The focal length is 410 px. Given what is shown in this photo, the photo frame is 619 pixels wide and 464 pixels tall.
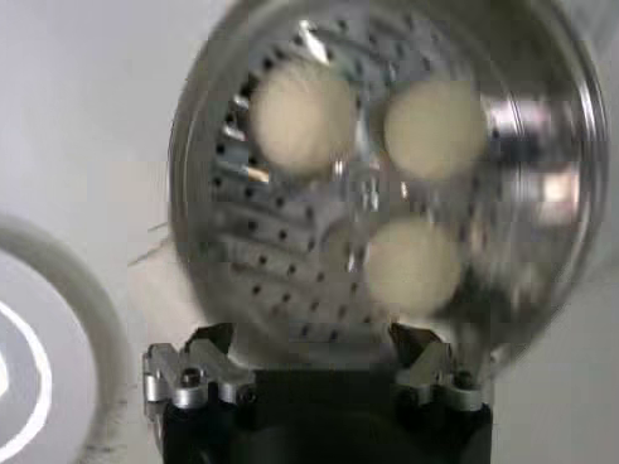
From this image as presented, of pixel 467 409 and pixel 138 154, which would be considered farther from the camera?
pixel 138 154

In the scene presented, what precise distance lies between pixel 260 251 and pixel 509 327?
19.6cm

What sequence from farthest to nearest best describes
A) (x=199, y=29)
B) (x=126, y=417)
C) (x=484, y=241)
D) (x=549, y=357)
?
(x=549, y=357), (x=126, y=417), (x=199, y=29), (x=484, y=241)

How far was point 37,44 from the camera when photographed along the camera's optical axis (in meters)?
0.377

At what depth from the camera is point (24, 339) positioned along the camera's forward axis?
0.412 meters

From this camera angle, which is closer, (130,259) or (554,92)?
(554,92)

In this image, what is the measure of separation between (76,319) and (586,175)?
463 millimetres

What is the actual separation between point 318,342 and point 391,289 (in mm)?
73

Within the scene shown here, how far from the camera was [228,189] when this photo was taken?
297 mm

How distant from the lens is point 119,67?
1.301 feet

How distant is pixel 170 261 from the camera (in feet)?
0.796

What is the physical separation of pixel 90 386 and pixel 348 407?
1.263 feet

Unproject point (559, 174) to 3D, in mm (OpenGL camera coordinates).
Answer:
(185, 42, -312)

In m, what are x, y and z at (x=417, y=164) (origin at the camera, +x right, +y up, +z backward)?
(0.077, 0.048, -0.297)

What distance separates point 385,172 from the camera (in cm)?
31.5

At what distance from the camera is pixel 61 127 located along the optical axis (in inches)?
15.52

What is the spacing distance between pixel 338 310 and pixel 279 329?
0.049 m

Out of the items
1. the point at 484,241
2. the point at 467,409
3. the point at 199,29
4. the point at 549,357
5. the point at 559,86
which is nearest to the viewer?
the point at 467,409

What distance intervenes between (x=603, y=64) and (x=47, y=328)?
2.335ft

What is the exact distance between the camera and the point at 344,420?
134mm

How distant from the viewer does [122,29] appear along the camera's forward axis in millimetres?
391

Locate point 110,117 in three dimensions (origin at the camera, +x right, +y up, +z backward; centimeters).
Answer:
(-19.9, 11.4, -40.3)

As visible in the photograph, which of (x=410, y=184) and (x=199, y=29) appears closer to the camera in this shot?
(x=410, y=184)
